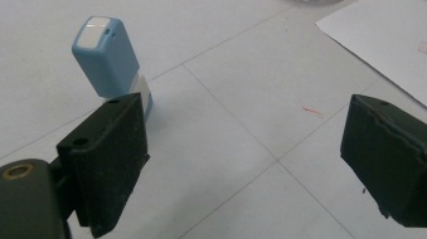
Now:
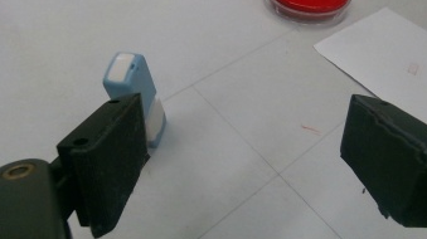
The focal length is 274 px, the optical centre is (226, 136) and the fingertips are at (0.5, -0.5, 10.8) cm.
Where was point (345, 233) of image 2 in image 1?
[351, 225]
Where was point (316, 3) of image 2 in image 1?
out of view
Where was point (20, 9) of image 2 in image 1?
out of view
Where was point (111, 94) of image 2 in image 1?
[82, 65]
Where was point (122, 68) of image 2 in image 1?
[95, 34]
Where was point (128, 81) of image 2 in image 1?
[101, 48]
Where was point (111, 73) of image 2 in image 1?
[81, 39]
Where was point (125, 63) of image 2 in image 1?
[99, 29]
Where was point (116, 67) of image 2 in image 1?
[88, 32]
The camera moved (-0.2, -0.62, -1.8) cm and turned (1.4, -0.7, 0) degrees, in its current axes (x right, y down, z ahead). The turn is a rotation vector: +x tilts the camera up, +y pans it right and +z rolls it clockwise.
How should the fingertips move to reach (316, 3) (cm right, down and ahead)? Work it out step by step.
Match in image 1: out of view, so can't triangulate
Depth by eye ~ 23.9 cm
Right of the camera = (x - centre x) * depth / focal length = (316 - 226) * 23.9 / 274 = 7.9 cm
Down from the camera = (y - centre y) * depth / focal length = (3 - 136) * 23.9 / 274 = -11.6 cm
Offset = (right, down, depth) - fingertips = (7.9, -11.6, 23.9) - (0.5, -0.5, 10.8) = (7.4, -11.1, 13.1) cm
If I closed now, would that point be between the fingertips? no
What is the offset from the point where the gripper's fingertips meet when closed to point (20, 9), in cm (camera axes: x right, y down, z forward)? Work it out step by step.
Match in image 1: out of view, so can't triangulate
Depth by eye ~ 24.8 cm
Right of the camera ~ -18.9 cm
Down from the camera ~ -11.6 cm
Offset = (right, down, depth) - fingertips = (-18.9, -11.6, 24.8) - (0.5, -0.5, 10.8) = (-19.4, -11.1, 14.0) cm
If I closed now, would that point be between the fingertips? no
